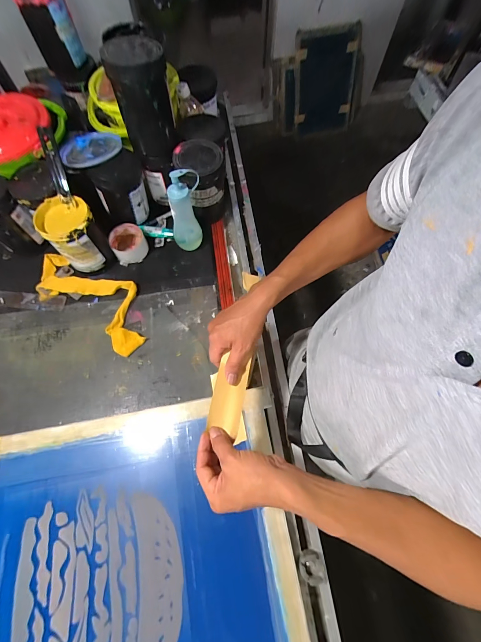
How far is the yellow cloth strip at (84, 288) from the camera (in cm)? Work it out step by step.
Edges: (42, 265), (145, 338)
True size ≈ 29.4 cm
Size in pixels = √((145 - 42)² + (338 - 265)²) = 126 px
Focal length ≈ 290 px
Depth = focal length × true size / size in pixels = 290 × 29.4 / 126 = 67.7 cm
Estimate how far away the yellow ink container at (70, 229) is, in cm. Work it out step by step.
Edges: (43, 202), (105, 264)
True size ≈ 19.8 cm
Size in pixels = √((105 - 43)² + (264 - 202)²) = 88 px
Depth = focal length × true size / size in pixels = 290 × 19.8 / 88 = 65.2 cm
